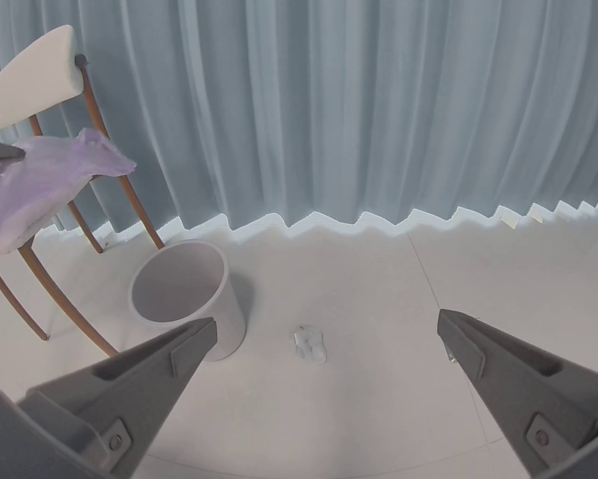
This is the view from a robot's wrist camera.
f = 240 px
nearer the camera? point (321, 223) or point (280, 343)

point (280, 343)

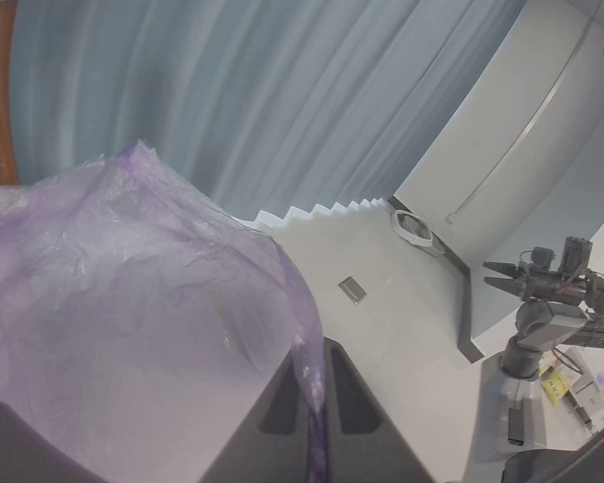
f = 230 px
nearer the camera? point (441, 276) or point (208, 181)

point (208, 181)

